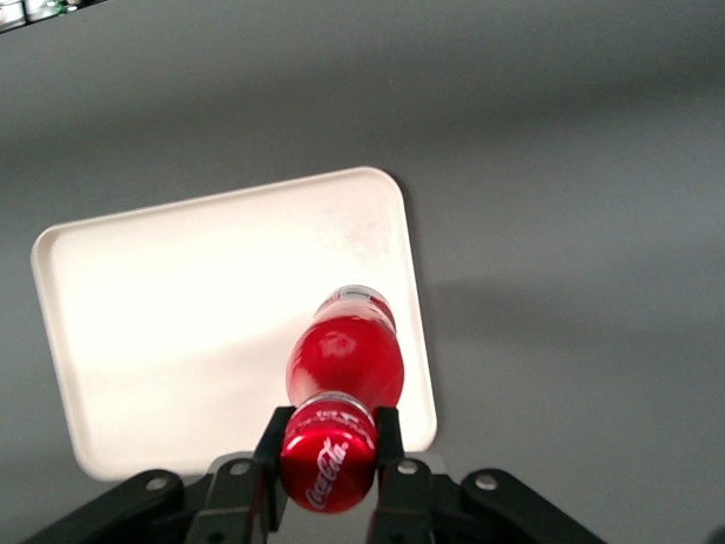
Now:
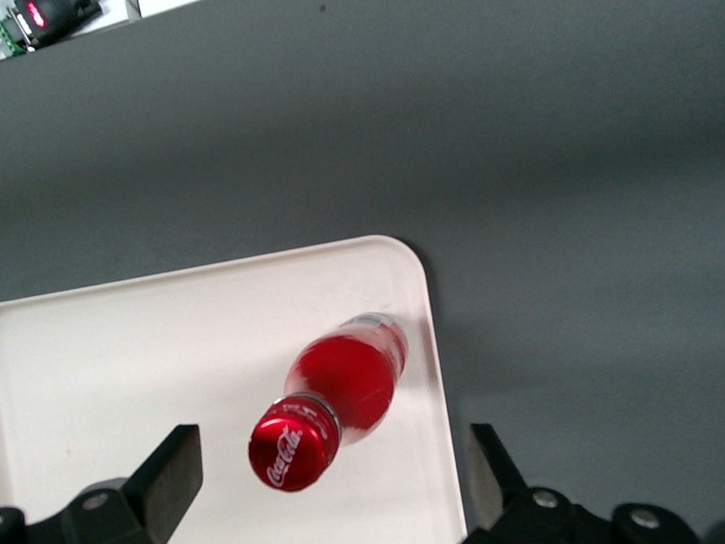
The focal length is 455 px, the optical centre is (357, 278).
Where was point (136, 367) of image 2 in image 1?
[172, 275]
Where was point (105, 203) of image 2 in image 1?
[141, 141]
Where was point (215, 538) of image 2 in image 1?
[238, 408]
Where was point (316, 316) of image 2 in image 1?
[317, 233]
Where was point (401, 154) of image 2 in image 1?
[385, 100]
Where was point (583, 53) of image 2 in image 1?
[535, 16]
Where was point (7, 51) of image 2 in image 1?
[52, 10]
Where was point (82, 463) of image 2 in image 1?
[131, 352]
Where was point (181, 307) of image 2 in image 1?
[207, 226]
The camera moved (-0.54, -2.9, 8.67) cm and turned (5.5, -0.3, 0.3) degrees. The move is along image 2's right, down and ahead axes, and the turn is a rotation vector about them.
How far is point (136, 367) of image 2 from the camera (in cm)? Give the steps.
Same point in image 1: (172, 275)
Lens distortion: small
With the camera's turn undone = (172, 275) rotated by (-5.5, 0.3, -0.3) degrees = (174, 320)
Disparity in y = 320 - 367 = -47 px
Pixels from centre = 320 - 278 = 42 px
Depth = (focal length * move down - pixels from centre * move ahead) / disparity = (455 * (-2.9) - 42 * 8.67) / (-47) = (-1319.5 - 364.14) / (-47) = -1683.64 / (-47) = 35.8 cm
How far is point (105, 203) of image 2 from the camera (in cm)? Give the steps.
Same point in image 1: (141, 141)
Lens distortion: small
With the camera's turn undone = (141, 141) rotated by (-5.5, 0.3, -0.3) degrees = (148, 189)
Disparity in x = 148 - 105 = 43 px
Pixels from centre = 148 - 357 = -209 px
Depth = (focal length * move right - pixels from centre * move ahead) / disparity = (455 * (-0.54) - (-209) * 8.67) / 43 = (-245.7 - (-1812.03)) / 43 = 1566.33 / 43 = 36.4 cm
